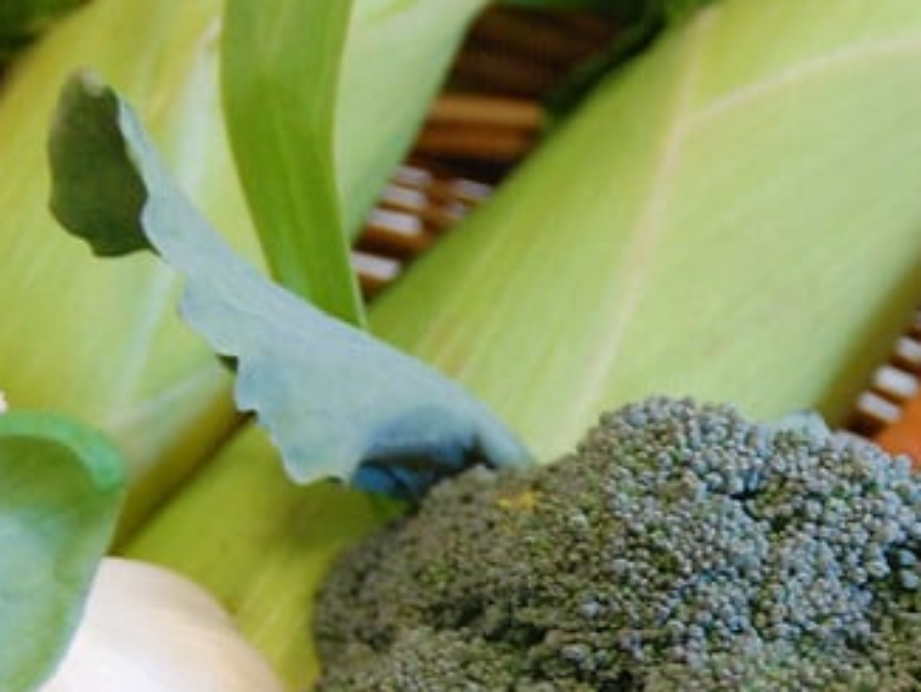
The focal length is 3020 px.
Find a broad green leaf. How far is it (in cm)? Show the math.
Position in the image: (266, 320)
Edges: (52, 128), (447, 473)
Size in pixels = sqrt((447 - 52)^2 + (473 - 128)^2) = 524 px
Physical size: about 7.8 cm
Depth = focal length * physical size / size in pixels = 3020 * 7.8 / 524 = 45.0 cm
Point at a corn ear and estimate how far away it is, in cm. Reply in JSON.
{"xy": [43, 281], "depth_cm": 49.5}
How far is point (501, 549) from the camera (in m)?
0.445
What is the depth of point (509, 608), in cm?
44.5
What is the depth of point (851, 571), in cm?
43.2
